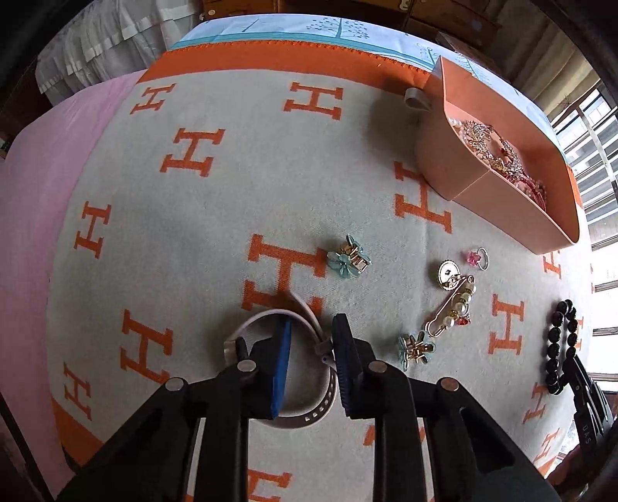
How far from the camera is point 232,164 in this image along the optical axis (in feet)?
0.481

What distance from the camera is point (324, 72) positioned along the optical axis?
0.170 meters

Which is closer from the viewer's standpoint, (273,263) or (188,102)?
(273,263)

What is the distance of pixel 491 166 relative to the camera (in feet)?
0.474

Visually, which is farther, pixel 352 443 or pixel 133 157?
pixel 133 157

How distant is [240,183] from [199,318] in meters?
0.088

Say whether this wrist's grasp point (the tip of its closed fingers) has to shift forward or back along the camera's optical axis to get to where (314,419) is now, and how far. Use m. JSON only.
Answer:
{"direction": "back", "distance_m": 0.020}

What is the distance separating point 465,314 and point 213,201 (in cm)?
18.0

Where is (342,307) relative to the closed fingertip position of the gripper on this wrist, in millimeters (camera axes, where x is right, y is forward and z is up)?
(20, 0, 9)

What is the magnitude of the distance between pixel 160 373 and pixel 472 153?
231 millimetres

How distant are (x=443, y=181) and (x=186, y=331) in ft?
0.626

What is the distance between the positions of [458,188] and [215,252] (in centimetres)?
16.2

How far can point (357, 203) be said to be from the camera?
14.3 cm

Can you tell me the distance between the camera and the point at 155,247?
0.134m

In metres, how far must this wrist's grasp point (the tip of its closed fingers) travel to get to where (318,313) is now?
0.009

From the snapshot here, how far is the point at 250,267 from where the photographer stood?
13.4 cm

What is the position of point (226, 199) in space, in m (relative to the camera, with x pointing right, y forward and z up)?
(-0.052, 0.142, 0.040)

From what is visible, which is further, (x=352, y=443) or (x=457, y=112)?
(x=457, y=112)

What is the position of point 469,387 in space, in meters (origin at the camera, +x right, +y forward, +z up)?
(0.113, 0.121, -0.088)

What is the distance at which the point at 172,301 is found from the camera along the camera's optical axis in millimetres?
128

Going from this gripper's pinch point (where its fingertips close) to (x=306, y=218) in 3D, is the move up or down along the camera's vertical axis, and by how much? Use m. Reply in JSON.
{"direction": "up", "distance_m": 0.061}

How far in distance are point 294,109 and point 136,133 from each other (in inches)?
5.91

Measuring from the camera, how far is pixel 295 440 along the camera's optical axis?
114 mm

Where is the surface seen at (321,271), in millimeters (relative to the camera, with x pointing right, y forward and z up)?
(8, 134, -5)

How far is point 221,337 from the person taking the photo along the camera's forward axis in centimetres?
12.5
